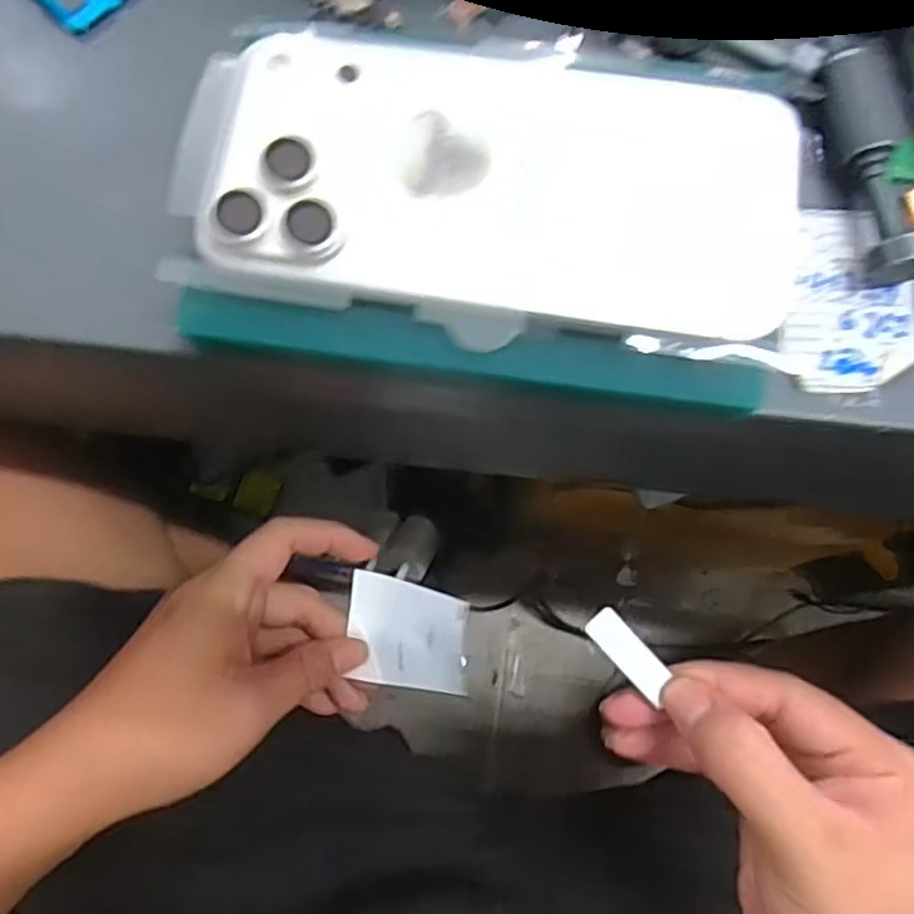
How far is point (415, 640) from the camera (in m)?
0.399
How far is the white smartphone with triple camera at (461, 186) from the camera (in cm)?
20.3
